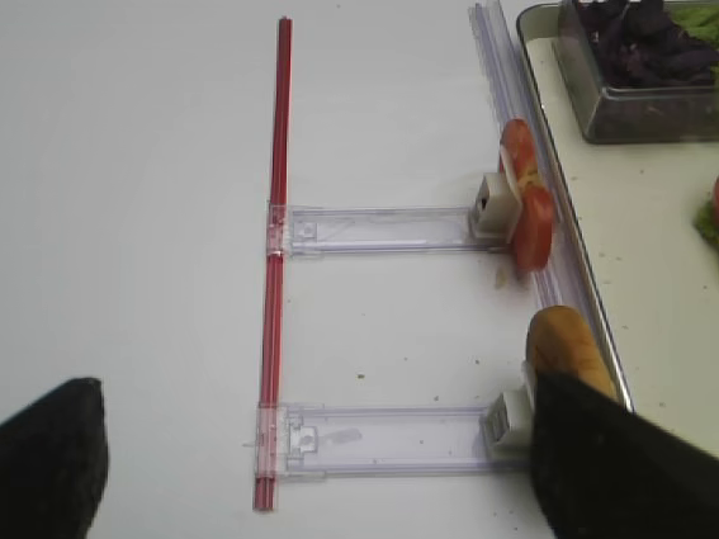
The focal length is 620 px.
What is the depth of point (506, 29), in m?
0.512
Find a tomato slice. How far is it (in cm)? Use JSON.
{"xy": [535, 225], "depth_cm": 33.5}
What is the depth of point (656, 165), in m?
0.428
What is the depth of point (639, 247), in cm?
39.1
